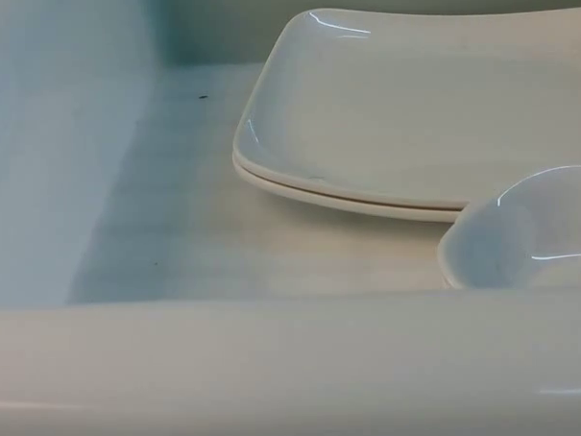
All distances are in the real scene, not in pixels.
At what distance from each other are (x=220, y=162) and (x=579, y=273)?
0.22m

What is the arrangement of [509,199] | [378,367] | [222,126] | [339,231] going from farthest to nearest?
[222,126], [339,231], [509,199], [378,367]

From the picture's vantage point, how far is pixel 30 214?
36.8cm

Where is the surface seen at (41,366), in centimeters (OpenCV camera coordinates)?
(-4.0, 2.4, 14.2)

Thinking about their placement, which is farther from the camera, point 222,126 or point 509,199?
point 222,126

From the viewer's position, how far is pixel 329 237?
1.354ft

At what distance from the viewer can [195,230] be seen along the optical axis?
42.6 cm

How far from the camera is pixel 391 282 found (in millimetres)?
382

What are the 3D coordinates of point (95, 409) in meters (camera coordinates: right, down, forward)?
(-0.030, 0.029, 0.135)

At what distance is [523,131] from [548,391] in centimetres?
35.4

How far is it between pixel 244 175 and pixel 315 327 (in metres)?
0.29

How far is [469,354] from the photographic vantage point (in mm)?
139

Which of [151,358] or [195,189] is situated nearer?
[151,358]

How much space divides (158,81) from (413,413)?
0.47 m

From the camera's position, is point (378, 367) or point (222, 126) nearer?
point (378, 367)

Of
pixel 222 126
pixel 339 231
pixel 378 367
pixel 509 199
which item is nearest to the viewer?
pixel 378 367

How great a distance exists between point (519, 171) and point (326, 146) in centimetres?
10.2

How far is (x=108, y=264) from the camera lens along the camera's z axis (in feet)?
1.33

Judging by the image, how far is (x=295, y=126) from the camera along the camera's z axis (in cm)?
48.4

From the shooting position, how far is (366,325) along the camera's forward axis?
14.5 centimetres

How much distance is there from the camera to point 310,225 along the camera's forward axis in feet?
1.39

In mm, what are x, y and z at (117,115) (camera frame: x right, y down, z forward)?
(-95, -57, 491)
